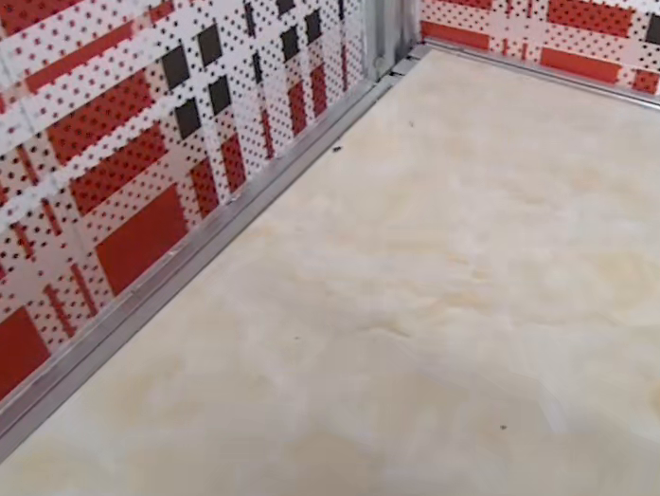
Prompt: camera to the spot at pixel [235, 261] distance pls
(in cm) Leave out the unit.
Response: 37.2

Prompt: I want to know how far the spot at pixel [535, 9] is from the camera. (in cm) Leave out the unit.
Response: 50.9

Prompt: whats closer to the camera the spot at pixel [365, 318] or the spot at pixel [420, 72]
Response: spot at pixel [365, 318]

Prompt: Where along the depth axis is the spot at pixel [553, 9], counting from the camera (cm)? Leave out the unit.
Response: 50.4

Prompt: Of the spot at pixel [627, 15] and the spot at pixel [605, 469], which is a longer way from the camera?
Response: spot at pixel [627, 15]

